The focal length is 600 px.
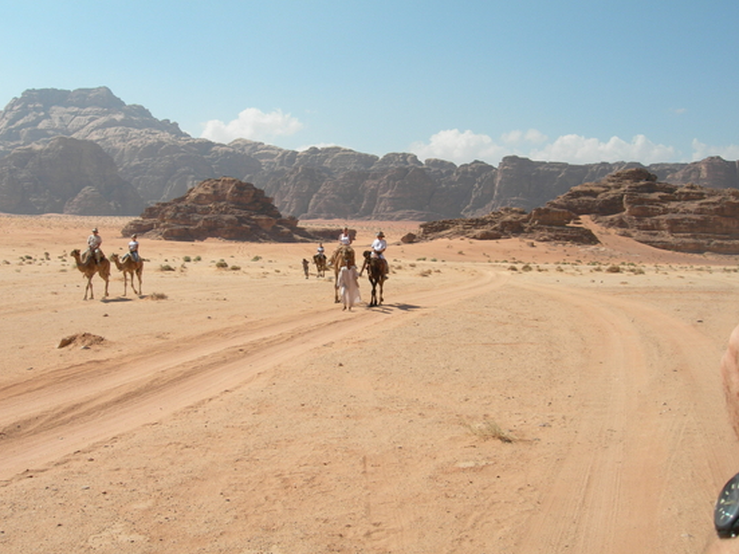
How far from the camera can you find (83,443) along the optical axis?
677cm

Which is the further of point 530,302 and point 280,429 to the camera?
point 530,302

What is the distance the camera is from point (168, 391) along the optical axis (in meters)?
8.91

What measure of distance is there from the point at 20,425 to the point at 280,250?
57.7m

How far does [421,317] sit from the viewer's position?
53.8ft

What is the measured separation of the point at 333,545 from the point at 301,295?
1704 centimetres

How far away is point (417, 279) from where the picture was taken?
99.9ft

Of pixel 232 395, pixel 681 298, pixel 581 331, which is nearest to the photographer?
pixel 232 395

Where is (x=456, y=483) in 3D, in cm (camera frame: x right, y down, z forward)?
(83, 196, 573)

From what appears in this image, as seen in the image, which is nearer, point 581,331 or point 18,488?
point 18,488

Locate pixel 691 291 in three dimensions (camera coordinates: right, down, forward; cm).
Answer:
(1390, 64, 2607)

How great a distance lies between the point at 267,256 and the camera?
57.2 meters

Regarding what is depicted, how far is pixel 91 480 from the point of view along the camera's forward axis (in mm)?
5672

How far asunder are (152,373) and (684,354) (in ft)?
32.8

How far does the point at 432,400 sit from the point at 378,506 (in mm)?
3518

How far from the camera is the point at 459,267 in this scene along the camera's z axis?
45.5 m

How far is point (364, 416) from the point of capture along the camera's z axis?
25.4 ft

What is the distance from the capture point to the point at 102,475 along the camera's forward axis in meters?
5.81

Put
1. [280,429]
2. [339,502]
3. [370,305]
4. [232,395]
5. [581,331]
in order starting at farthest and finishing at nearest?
[370,305], [581,331], [232,395], [280,429], [339,502]

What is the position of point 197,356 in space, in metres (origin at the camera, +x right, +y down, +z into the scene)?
(-3.16, 1.46, 11.08)

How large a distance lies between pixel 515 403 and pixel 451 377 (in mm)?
1582

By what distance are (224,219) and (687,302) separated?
63.8 meters
